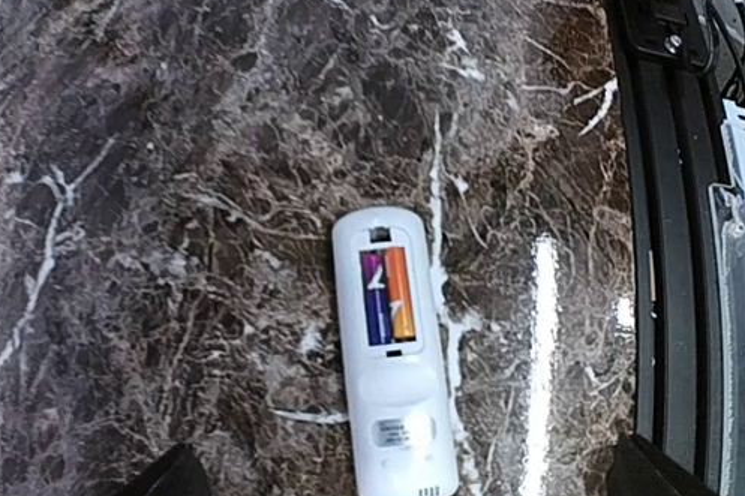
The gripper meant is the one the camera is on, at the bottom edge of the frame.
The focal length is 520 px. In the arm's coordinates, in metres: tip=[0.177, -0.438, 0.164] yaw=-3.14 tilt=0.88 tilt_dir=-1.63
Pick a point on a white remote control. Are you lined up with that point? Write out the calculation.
White remote control: at (396, 378)
Going straight down, the gripper lands at: (390, 454)
Gap right in the picture ≈ 0.002 m
Gap up in the picture ≈ 0.034 m
Picture right, in the arm's axes = (cos(yaw), sin(yaw)) = (cos(-3.14), sin(-3.14)) = (-1.000, -0.002)
Picture up, in the arm's axes = (-sin(yaw), cos(yaw)) = (0.002, -1.000)
Move = gap right * picture right + gap up * picture up = 0.002 * (-1.000, -0.002) + 0.034 * (0.002, -1.000) = (-0.002, -0.034) m
New position = tip + move = (0.177, -0.438) + (-0.002, -0.034) = (0.175, -0.472) m
Length of the move = sqrt((-0.002)^2 + (-0.034)^2) = 0.034 m
Lined up (within 0.02 m)? 0.034 >= 0.02, so no
